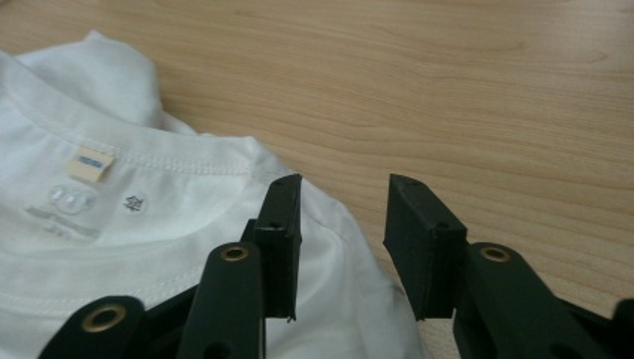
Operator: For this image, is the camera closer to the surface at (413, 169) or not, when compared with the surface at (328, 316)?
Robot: No
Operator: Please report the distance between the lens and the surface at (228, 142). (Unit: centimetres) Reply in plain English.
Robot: Around 16.5 cm.
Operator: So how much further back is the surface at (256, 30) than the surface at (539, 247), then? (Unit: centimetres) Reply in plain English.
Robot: 11.9 cm behind.
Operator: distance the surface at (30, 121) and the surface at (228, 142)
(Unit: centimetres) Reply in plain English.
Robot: Best guess: 10.4 cm.
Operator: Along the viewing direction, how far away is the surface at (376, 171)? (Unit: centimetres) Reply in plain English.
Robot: I'd estimate 15.6 cm.
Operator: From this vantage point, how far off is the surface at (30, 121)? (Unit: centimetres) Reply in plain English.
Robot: Approximately 16.8 cm.
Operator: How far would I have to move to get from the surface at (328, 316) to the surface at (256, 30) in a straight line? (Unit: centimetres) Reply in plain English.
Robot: Around 21.9 cm.
